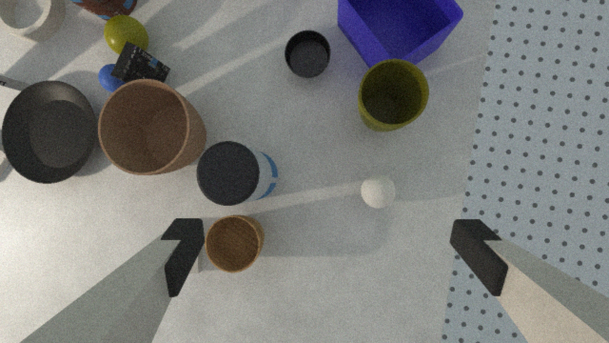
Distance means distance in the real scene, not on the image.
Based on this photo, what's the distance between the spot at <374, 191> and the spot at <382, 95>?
13.1 cm
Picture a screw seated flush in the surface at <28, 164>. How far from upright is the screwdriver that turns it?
35 deg
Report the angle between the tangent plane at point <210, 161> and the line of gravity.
90 deg
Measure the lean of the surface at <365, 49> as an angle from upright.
0 deg
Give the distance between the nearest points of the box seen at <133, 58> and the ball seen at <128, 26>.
1.6 cm
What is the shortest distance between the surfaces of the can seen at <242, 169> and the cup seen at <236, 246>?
1.8 cm
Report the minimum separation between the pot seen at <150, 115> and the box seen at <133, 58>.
0.8 cm
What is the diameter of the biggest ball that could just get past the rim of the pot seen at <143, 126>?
10.9 cm
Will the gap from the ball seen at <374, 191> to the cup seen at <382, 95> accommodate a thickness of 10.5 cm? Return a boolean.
False
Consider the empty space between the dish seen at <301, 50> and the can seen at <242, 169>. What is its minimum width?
11.3 cm
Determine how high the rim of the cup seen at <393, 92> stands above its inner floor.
9.3 cm
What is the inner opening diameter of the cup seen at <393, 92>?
6.6 cm
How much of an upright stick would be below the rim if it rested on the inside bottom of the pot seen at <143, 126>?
7.4 cm
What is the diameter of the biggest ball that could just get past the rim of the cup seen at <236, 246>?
6.5 cm
